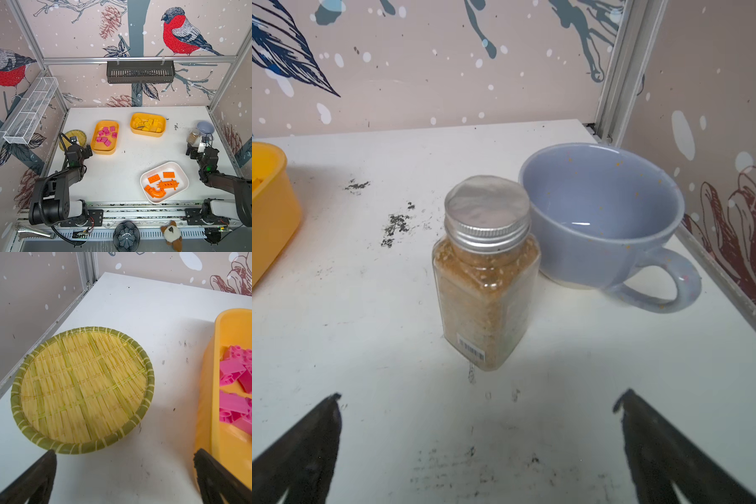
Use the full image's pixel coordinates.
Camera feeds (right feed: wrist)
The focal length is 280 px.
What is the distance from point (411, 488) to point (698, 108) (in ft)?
1.41

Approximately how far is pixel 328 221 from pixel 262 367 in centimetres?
14.6

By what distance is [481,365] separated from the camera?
0.19 metres

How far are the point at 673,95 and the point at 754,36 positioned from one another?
0.323ft

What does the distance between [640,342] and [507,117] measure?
1.249ft

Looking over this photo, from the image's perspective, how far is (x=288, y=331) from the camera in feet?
0.66

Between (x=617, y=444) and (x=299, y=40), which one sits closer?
(x=617, y=444)

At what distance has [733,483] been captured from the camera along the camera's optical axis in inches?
2.55

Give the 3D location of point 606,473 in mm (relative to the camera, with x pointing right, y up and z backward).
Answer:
(56, -116, -165)

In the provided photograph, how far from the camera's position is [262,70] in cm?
36.1

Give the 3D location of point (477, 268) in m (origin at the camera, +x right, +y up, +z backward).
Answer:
(-0.013, -0.007, -0.136)

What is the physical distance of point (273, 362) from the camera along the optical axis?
0.19m

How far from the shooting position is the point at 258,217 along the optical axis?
210 mm

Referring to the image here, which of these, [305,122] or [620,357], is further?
[305,122]

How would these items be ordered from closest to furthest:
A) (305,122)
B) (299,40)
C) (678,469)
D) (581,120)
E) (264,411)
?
1. (678,469)
2. (264,411)
3. (299,40)
4. (305,122)
5. (581,120)

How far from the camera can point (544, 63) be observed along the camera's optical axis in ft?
1.41

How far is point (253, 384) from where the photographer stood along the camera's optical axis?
17.7cm
